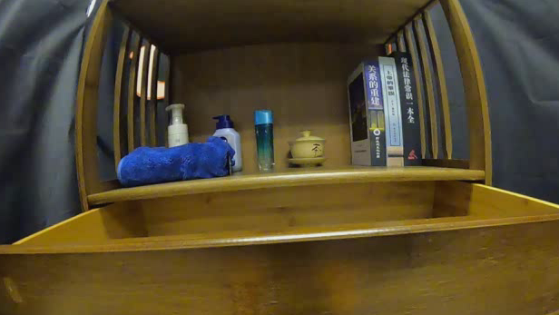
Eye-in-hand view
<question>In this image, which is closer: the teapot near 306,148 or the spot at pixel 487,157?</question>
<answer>the spot at pixel 487,157</answer>
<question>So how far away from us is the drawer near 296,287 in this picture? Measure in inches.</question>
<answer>4.8 inches</answer>
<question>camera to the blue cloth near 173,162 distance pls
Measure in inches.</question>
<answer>16.6 inches</answer>
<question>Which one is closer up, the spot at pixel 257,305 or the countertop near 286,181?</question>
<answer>the spot at pixel 257,305</answer>
